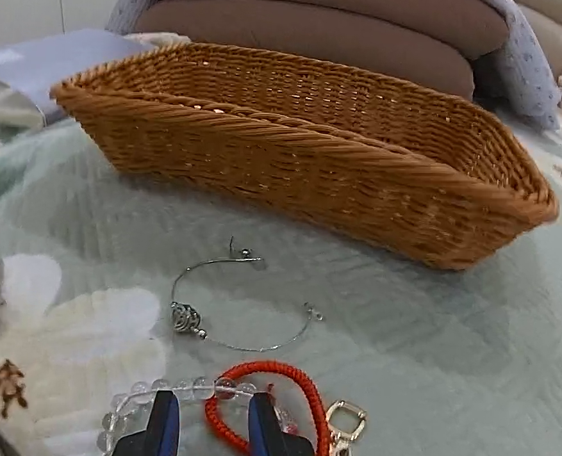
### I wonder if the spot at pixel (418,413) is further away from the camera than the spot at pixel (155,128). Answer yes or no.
No

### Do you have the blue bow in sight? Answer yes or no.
No

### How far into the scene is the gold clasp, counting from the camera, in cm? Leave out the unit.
12

